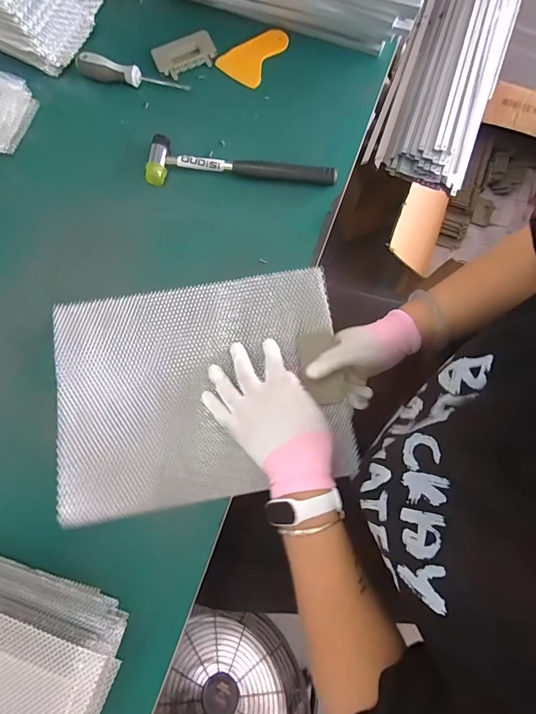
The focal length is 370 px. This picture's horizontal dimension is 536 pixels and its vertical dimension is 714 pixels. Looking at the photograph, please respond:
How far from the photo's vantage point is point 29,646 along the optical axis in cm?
30.2

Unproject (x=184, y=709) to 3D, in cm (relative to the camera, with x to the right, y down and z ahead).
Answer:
(-16.6, 70.0, 72.7)

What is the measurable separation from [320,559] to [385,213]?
993 millimetres

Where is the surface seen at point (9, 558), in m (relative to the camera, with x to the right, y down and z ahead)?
(-0.280, 0.219, 0.398)

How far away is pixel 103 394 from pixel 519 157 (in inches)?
44.95

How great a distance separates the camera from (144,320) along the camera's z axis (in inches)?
17.76

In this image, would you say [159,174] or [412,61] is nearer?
[159,174]

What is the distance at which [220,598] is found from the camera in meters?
0.54

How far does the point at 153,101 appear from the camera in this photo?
0.51 meters

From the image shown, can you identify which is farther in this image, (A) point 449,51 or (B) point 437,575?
(A) point 449,51

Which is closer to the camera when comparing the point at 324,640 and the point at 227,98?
the point at 324,640

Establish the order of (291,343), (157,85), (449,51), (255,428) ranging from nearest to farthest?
1. (255,428)
2. (291,343)
3. (157,85)
4. (449,51)

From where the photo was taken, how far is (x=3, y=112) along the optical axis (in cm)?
48.4

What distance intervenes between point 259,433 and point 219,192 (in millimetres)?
311

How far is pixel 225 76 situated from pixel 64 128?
0.777ft

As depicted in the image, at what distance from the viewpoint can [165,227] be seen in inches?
19.17

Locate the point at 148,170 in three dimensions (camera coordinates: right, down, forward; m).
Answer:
(-0.152, -0.238, 0.467)

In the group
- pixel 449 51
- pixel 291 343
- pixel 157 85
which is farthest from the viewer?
pixel 449 51

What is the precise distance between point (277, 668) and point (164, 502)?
732 millimetres

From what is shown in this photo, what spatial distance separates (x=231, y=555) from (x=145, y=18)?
2.727 ft

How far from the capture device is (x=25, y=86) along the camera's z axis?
50.0 cm

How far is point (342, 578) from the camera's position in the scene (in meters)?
0.33

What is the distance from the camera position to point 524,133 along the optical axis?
904mm
